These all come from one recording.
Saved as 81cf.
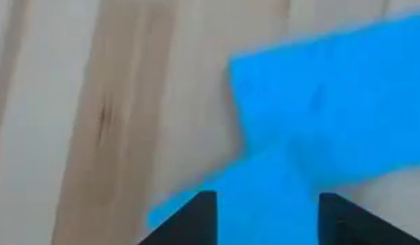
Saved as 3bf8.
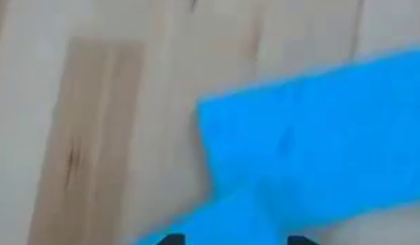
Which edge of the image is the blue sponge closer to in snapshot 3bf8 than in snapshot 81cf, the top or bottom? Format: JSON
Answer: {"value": "bottom"}
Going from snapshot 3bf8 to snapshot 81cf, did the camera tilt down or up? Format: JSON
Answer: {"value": "down"}
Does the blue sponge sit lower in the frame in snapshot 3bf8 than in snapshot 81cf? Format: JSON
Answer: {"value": "yes"}
